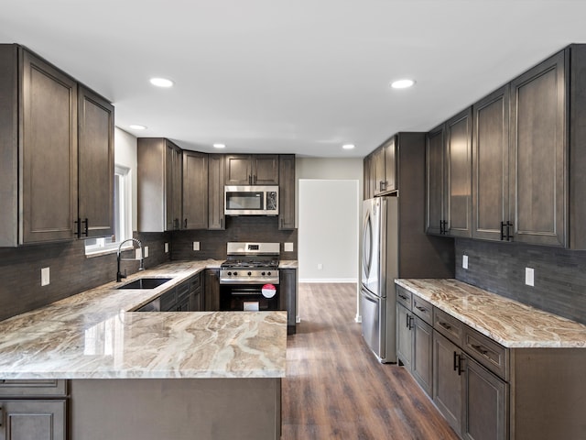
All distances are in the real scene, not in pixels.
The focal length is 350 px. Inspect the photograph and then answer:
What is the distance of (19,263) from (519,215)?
3045 millimetres

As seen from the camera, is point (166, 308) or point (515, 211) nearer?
point (515, 211)

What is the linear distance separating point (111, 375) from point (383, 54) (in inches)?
77.6

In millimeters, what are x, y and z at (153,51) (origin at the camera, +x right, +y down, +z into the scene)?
(-734, -883, 1834)

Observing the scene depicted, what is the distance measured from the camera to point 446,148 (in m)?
3.12

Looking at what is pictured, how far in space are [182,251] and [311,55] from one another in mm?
3683

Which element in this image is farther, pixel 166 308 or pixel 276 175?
pixel 276 175

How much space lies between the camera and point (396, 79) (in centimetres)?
218

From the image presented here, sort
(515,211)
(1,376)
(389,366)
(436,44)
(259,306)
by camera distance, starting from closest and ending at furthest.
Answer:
1. (1,376)
2. (436,44)
3. (515,211)
4. (389,366)
5. (259,306)

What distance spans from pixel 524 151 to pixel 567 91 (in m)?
0.40

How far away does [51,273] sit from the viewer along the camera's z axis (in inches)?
95.0

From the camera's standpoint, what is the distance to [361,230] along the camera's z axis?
4.89 meters

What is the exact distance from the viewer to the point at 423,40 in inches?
67.2

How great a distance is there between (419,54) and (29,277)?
2658 millimetres

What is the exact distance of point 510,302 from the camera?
2.54m

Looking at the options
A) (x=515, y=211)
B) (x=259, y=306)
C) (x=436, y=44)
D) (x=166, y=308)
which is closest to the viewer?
(x=436, y=44)

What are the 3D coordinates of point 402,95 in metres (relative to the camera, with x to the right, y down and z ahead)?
(0.77, -0.88, 2.47)

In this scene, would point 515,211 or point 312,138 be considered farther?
point 312,138

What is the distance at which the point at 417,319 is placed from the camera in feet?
9.76

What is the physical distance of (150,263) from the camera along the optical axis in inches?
162

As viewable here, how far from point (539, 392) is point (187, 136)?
3.58 m

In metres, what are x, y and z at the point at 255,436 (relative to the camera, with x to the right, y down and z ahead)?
(-0.16, 0.94, 1.51)

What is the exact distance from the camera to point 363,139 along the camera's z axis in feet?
12.7
